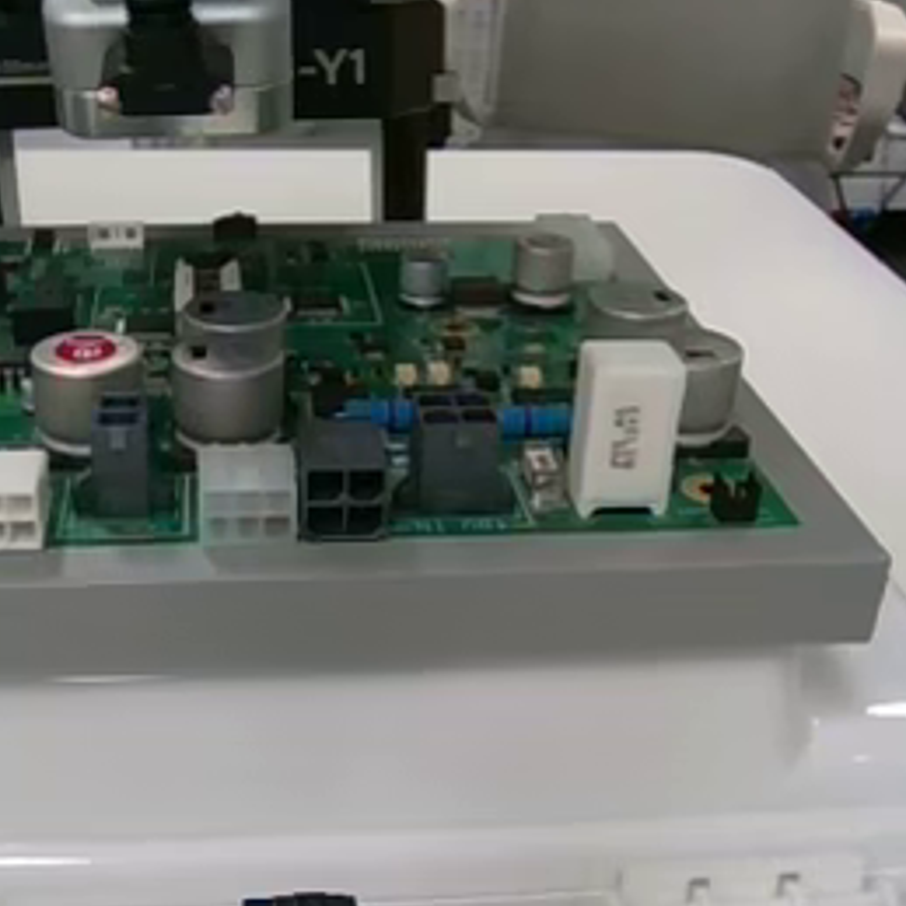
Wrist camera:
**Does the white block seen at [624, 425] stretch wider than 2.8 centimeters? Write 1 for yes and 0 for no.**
0

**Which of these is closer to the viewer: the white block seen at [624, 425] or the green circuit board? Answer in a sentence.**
The white block seen at [624, 425] and the green circuit board differ in depth, and the closer of them is the white block.

